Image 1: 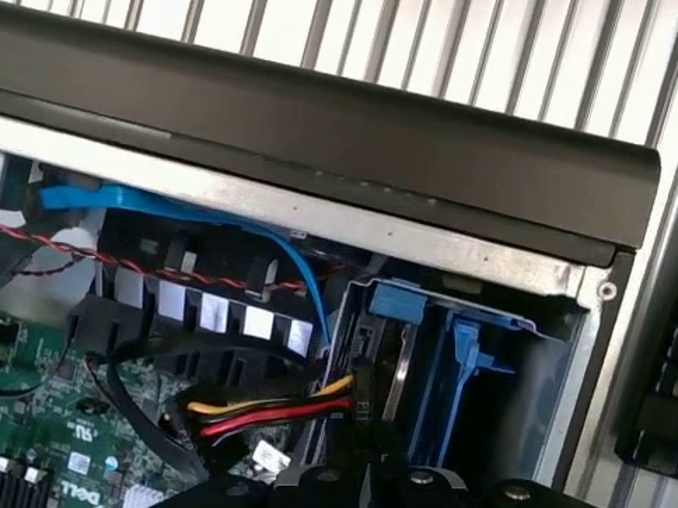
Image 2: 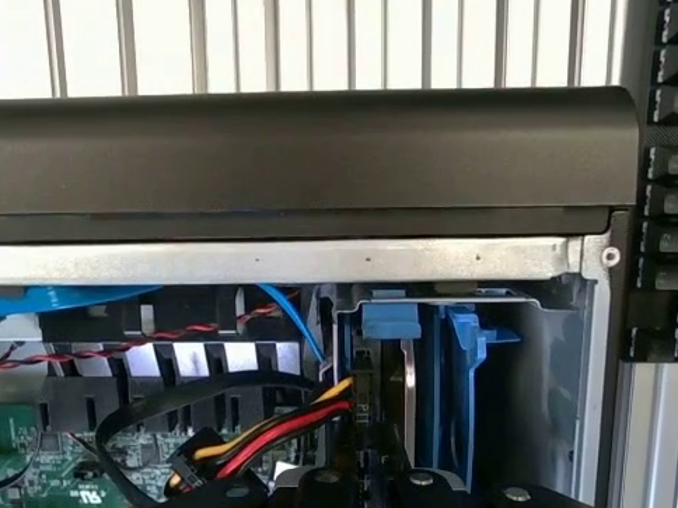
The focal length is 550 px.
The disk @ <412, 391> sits 6.6 inches from the camera.
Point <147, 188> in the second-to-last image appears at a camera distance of 6.7 inches.
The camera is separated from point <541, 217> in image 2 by 5.6 inches.
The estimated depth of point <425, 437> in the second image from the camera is 8.1 inches.
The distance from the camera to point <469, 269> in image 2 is 5.6 inches.
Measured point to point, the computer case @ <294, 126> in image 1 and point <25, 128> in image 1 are 3.5 inches apart.
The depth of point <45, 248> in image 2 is 5.6 inches.
